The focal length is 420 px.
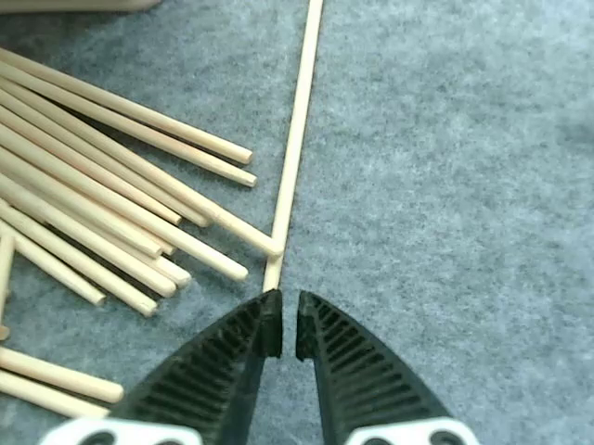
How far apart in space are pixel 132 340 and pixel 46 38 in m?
0.137

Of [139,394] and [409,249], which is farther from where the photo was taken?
[409,249]

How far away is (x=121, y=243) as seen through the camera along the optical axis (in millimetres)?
149

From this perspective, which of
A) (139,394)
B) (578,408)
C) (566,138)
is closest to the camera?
(139,394)

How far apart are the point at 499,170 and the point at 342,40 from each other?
84mm

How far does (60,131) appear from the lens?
0.163m

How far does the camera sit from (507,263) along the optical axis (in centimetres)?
15.3

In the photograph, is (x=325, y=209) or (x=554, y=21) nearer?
(x=325, y=209)

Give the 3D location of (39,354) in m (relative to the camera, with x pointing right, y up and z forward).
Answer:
(-0.093, -0.046, 0.146)

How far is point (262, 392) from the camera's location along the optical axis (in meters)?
0.141

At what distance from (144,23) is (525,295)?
0.623 feet

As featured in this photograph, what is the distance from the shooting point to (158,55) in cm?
17.9

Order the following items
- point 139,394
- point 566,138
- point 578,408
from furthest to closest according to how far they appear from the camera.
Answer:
1. point 566,138
2. point 578,408
3. point 139,394

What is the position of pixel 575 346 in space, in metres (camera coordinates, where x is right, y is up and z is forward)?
(0.093, -0.043, 0.145)

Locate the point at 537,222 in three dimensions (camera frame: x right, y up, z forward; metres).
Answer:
(0.086, 0.000, 0.156)

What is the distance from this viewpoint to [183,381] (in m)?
0.091

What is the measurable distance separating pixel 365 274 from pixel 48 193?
0.119 meters

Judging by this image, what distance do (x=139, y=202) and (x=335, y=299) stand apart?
8.0 cm

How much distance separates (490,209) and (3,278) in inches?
6.96

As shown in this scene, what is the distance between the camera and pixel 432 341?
14.6 centimetres

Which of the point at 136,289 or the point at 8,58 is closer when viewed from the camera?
the point at 136,289

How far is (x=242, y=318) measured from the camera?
11.5cm

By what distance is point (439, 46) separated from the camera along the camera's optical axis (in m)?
0.177
